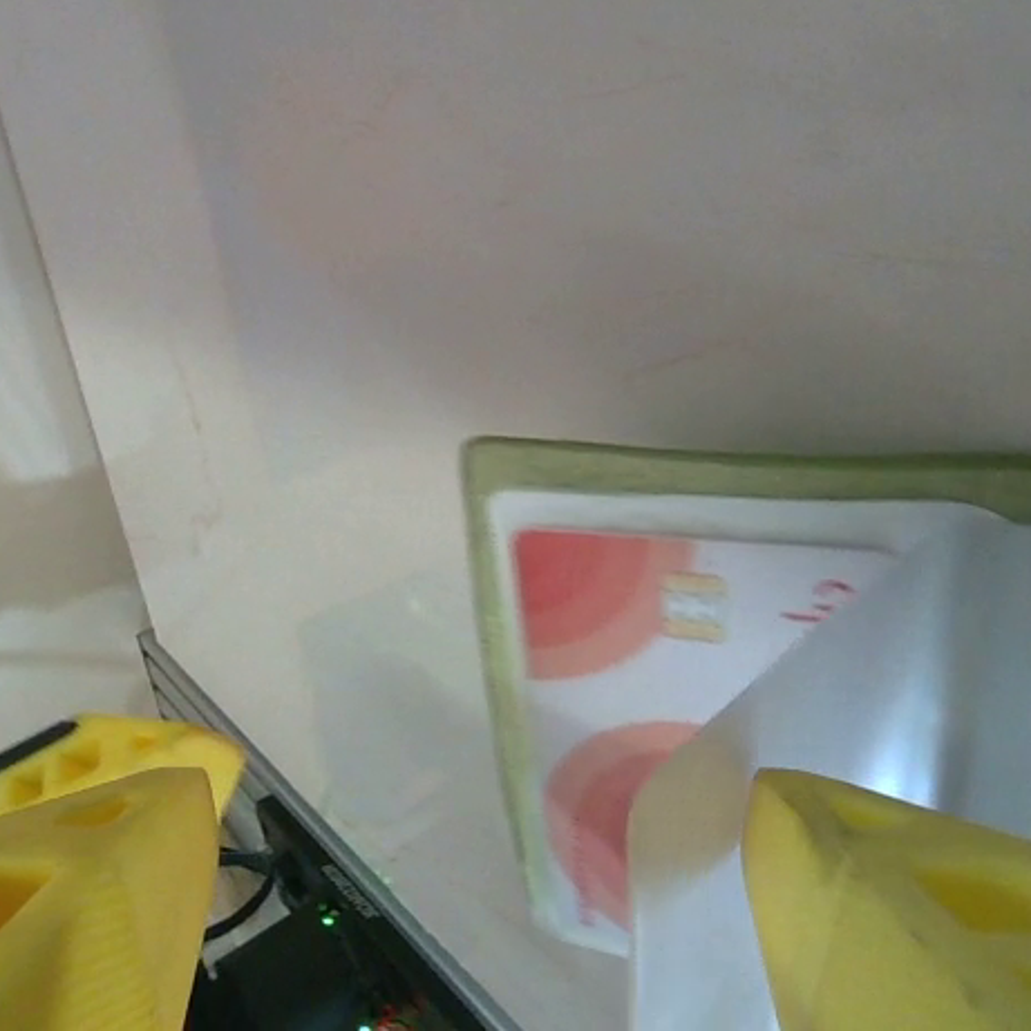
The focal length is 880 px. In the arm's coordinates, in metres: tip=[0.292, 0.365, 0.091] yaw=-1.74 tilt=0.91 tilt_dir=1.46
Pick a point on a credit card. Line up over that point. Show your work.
Credit card: pixel (640, 604)
Where the gripper would land: (795, 614)
Gap right in the picture ≈ -0.020 m
Gap up in the picture ≈ -0.006 m
Picture right, in the arm's axes = (cos(yaw), sin(yaw)) = (cos(-1.74), sin(-1.74)) = (-0.168, -0.986)
Picture up, in the arm's axes = (-sin(yaw), cos(yaw)) = (0.986, -0.168)
Move = gap right · picture right + gap up · picture up = -0.020 · (-0.168, -0.986) + (-0.006) · (0.986, -0.168) = (-0.003, 0.021) m
New position = tip + move = (0.292, 0.365) + (-0.003, 0.021) = (0.289, 0.386) m
Distance to move = √((-0.003)² + 0.021²) = 0.021 m
Already lined up (within 0.02 m)? 0.021 ≥ 0.02, so no
